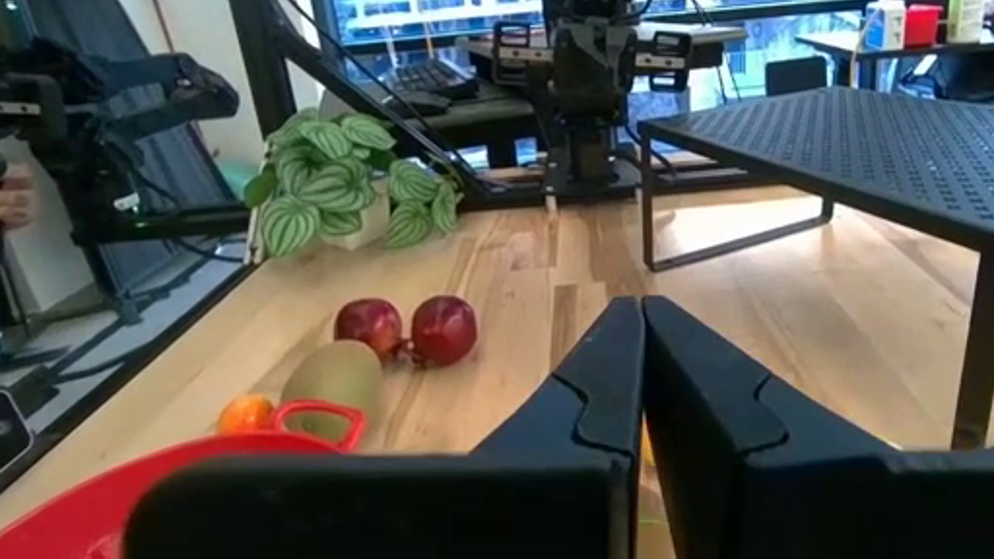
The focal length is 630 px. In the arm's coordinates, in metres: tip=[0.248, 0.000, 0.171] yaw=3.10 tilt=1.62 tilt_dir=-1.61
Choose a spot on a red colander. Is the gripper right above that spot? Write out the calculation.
Red colander: pixel (74, 528)
Going straight down, the gripper lands: below the picture
Gap right in the picture ≈ -0.230 m
Gap up in the picture ≈ 0.101 m
Picture right, in the arm's axes = (cos(yaw), sin(yaw)) = (cos(3.10), sin(3.10)) = (-0.999, 0.042)
Picture up, in the arm's axes = (-sin(yaw), cos(yaw)) = (-0.042, -0.999)
Move = gap right × picture right + gap up × picture up = -0.230 × (-0.999, 0.042) + 0.101 × (-0.042, -0.999) = (0.226, -0.111) m
Target = tip + move = (0.248, 0.000) + (0.226, -0.111) = (0.474, -0.111) m
Distance to move = √(0.226² + (-0.111)²) = 0.252 m
Lined up (within 0.02 m)? 0.252 ≥ 0.02, so no
